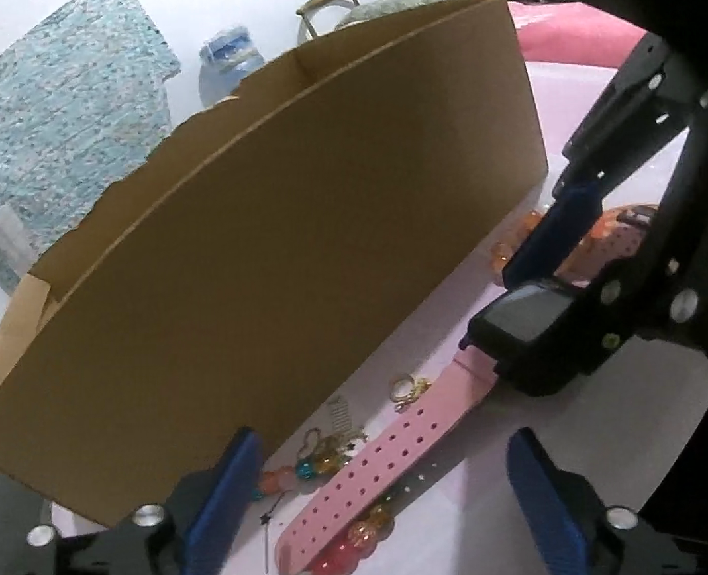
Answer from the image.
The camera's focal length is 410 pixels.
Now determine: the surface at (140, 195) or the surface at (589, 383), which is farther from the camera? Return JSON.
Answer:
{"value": "surface at (140, 195)"}
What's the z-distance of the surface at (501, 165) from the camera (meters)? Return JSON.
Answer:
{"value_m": 0.191}
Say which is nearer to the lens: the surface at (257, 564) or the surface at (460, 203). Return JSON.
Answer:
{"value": "surface at (257, 564)"}
